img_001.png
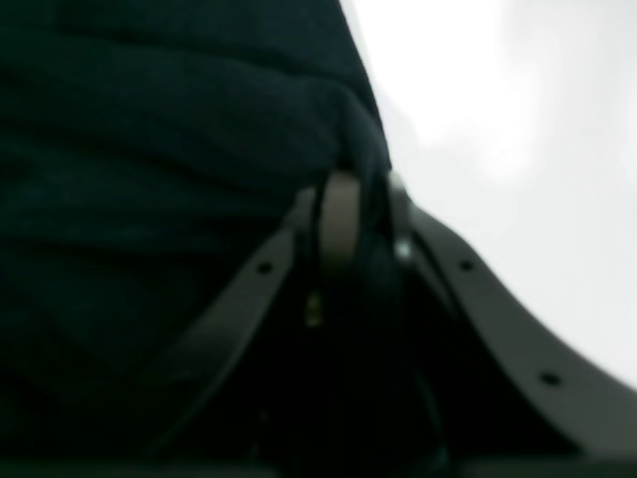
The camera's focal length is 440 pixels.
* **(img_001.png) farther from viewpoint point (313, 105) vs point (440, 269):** point (313, 105)
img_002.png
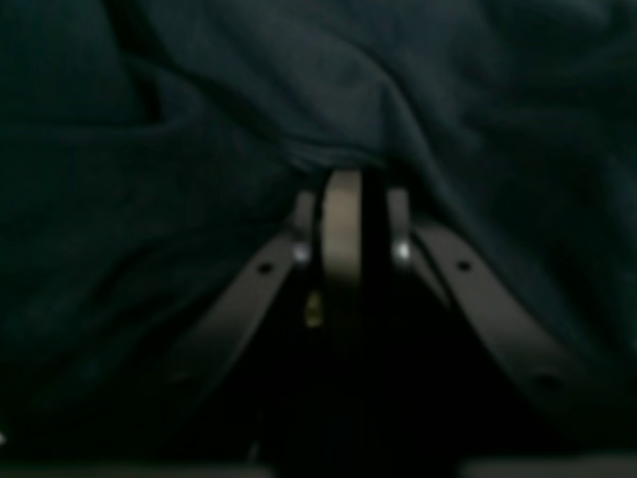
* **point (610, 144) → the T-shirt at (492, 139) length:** 3.0 centimeters
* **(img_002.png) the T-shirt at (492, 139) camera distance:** 11.4 centimeters
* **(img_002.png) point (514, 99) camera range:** 11.4 centimeters
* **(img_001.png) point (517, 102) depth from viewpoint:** 12.9 centimeters
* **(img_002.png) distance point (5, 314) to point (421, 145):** 11.7 centimeters
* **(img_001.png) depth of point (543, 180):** 12.7 centimeters
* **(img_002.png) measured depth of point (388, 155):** 11.3 centimeters
